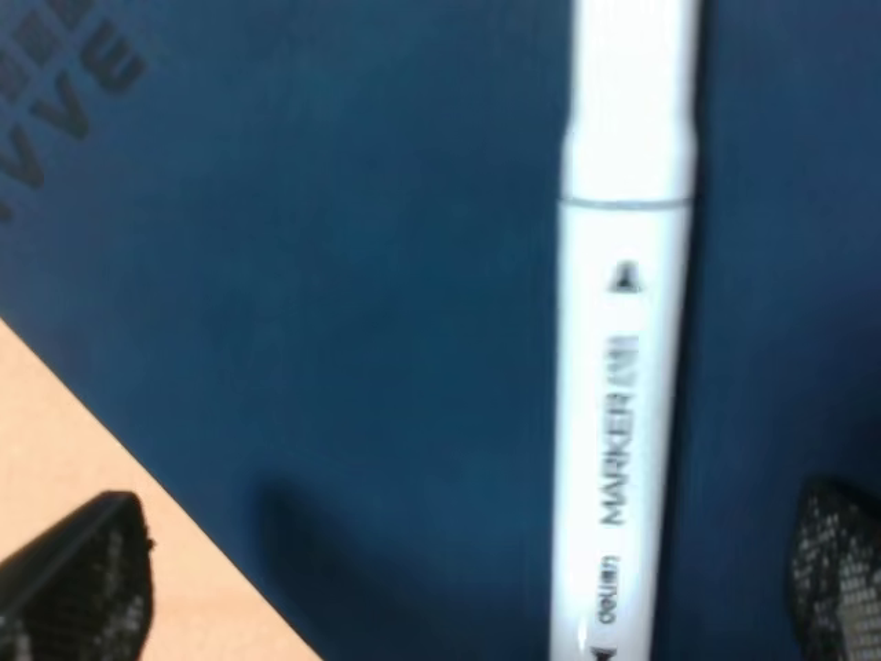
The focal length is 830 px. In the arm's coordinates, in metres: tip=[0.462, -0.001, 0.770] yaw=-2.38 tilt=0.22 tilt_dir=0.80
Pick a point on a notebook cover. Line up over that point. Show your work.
Notebook cover: pixel (346, 305)
Going straight down, the gripper lands at: (494, 465)
Gap right in the picture ≈ -0.025 m
Gap up in the picture ≈ 0.026 m
Picture right, in the arm's axes = (cos(yaw), sin(yaw)) = (cos(-2.38), sin(-2.38)) = (-0.724, -0.690)
Picture up, in the arm's axes = (-sin(yaw), cos(yaw)) = (0.690, -0.724)
Move = gap right · picture right + gap up · picture up = -0.025 · (-0.724, -0.690) + 0.026 · (0.690, -0.724) = (0.036, -0.002) m
Goal = tip + move = (0.462, -0.001) + (0.036, -0.002) = (0.498, -0.003) m
Distance to move = √(0.036² + (-0.002)²) = 0.036 m
Lined up before the move (within 0.02 m)? 0.036 ≥ 0.02, so no
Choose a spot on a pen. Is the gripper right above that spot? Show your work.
Pen: pixel (627, 400)
Going straight down, the gripper lands at: (494, 465)
Gap right in the picture ≈ 0.020 m
Gap up in the picture ≈ 0.021 m
Picture right, in the arm's axes = (cos(yaw), sin(yaw)) = (cos(-2.38), sin(-2.38)) = (-0.724, -0.690)
Picture up, in the arm's axes = (-sin(yaw), cos(yaw)) = (0.690, -0.724)
Move = gap right · picture right + gap up · picture up = 0.020 · (-0.724, -0.690) + 0.021 · (0.690, -0.724) = (0.000, -0.029) m
Goal = tip + move = (0.462, -0.001) + (0.000, -0.029) = (0.462, -0.030) m
Distance to move = √(0.000² + (-0.029)²) = 0.029 m
Lined up (within 0.02 m)? 0.029 ≥ 0.02, so no
